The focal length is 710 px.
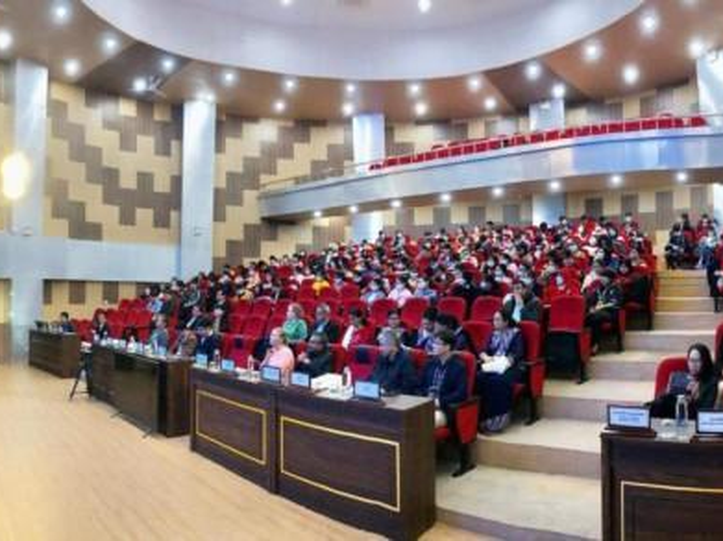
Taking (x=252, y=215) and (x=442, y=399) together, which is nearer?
(x=442, y=399)

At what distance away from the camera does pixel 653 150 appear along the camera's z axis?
38.1 ft

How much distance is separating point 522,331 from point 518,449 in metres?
1.02

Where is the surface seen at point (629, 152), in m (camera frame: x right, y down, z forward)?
(4.56, -2.01, 11.87)

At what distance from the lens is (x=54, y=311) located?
535 inches

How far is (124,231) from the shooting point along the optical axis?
591 inches

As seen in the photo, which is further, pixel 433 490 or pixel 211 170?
pixel 211 170

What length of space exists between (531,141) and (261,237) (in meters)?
6.86

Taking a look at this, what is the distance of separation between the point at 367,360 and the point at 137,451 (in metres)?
1.86

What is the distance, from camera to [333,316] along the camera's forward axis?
279 inches

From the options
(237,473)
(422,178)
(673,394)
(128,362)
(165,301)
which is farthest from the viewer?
(422,178)

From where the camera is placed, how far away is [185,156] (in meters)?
15.7

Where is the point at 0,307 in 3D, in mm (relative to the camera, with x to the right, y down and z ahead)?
(-6161, 635, 12438)

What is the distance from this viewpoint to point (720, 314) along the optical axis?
254 inches

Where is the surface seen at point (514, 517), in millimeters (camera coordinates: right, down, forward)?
(721, 1160, 3297)

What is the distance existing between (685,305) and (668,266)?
2904 mm

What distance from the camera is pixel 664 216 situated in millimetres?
14463

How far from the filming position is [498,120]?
57.7 feet

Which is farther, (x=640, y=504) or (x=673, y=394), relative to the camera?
(x=673, y=394)

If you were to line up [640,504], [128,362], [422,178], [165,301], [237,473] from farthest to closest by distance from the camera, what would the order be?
[422,178]
[165,301]
[128,362]
[237,473]
[640,504]

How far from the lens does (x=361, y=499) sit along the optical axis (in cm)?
349

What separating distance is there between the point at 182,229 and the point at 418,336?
1113 cm

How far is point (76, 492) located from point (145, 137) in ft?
40.6
